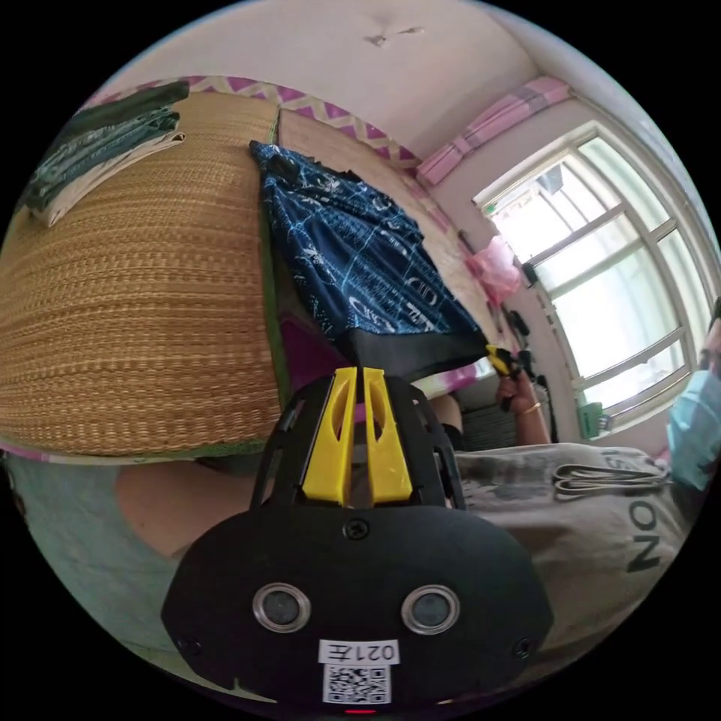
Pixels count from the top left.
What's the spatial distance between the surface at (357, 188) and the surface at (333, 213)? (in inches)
Roughly 9.1 inches
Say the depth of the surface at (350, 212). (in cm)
Roughly 50.7 centimetres
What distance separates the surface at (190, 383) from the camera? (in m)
Roughly 0.171 metres
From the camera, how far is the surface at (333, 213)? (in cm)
Roughly 44.8 centimetres
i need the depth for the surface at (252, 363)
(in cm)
Roughly 22.4 centimetres
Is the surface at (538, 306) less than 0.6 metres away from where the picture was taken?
No
